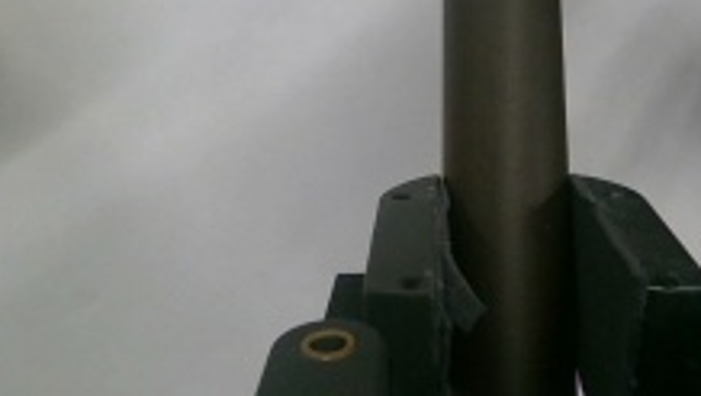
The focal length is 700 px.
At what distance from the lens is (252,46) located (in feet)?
0.748

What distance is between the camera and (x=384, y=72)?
9.38 inches

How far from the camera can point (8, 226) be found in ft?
0.579

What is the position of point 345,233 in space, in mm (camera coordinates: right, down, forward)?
(-1, 10, 201)

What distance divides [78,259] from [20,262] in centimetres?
1.2

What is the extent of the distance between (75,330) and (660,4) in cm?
27.4

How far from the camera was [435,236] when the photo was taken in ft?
0.264

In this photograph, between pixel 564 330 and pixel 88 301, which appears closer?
pixel 564 330

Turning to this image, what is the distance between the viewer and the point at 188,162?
20.0 cm

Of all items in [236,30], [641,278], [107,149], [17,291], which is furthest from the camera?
[236,30]

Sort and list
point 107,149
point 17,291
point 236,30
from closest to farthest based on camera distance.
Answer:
point 17,291 → point 107,149 → point 236,30

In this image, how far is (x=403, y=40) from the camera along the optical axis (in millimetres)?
250

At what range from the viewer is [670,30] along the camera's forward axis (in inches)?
11.80

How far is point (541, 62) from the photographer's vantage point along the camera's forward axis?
9.2 cm

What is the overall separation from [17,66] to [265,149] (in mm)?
69

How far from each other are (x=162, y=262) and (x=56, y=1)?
89 mm

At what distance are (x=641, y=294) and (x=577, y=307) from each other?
1.9cm

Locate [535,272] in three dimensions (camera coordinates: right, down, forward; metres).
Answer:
(0.023, 0.009, 0.084)

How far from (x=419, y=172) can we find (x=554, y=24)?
12.5 centimetres

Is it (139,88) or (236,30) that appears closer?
(139,88)

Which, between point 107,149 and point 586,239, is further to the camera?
point 107,149

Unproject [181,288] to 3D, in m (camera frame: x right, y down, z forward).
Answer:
(-0.041, 0.023, 0.179)

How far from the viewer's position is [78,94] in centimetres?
20.2
